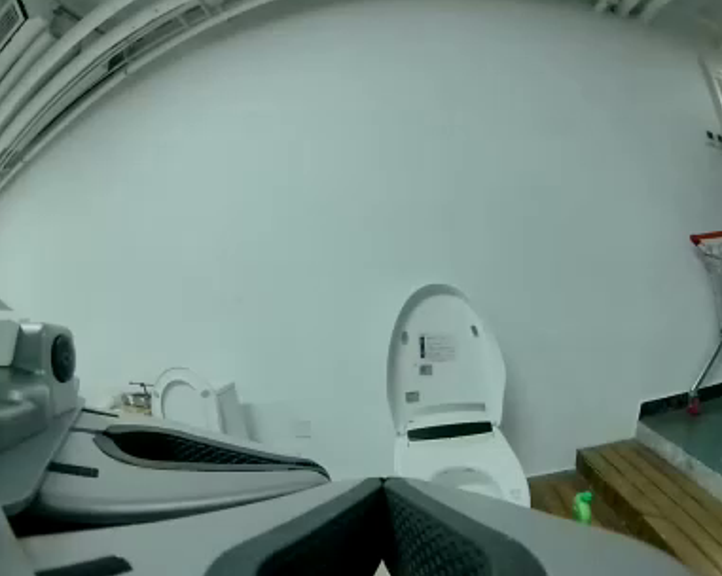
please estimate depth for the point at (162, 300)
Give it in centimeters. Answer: 124.0
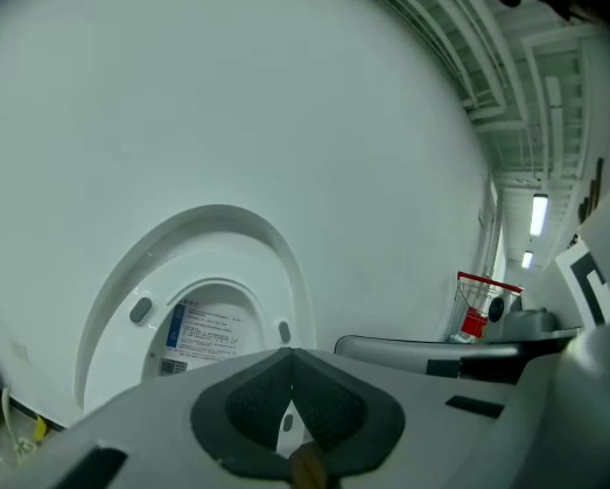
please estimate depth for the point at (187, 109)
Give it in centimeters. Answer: 25.9
